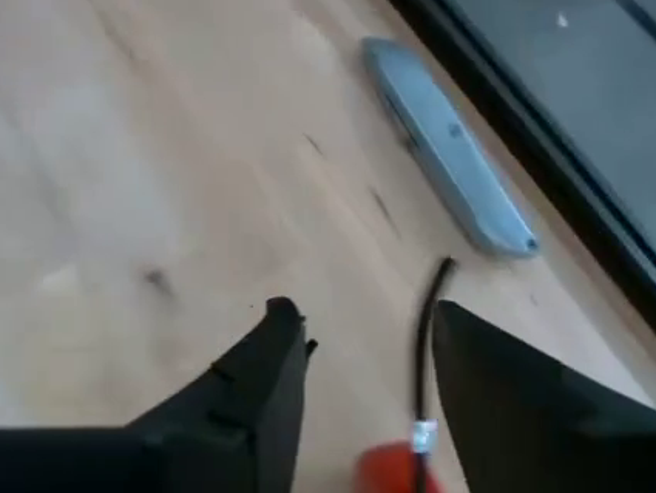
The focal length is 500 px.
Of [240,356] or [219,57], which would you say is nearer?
[240,356]

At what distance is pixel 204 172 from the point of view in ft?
0.82

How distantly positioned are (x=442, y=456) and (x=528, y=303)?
0.09m

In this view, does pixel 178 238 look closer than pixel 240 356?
No

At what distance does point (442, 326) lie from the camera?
9.9 cm

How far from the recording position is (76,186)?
23.7 cm

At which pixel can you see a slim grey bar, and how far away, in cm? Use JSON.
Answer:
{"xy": [453, 146], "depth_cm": 25.8}

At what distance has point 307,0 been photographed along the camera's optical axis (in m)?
0.30

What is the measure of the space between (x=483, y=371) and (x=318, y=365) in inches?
5.99

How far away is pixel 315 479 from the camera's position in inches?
8.17

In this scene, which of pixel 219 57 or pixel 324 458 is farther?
pixel 219 57

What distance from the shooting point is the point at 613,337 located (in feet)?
0.83

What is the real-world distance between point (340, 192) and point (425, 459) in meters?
0.14

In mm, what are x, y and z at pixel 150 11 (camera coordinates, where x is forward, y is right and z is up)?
(282, -101, 133)

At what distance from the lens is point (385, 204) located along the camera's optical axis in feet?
0.86

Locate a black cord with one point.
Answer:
(422, 356)

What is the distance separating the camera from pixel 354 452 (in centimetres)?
21.4

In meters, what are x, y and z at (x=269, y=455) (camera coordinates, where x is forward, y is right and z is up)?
(0.068, -0.008, -0.028)

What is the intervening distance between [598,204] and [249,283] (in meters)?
0.18
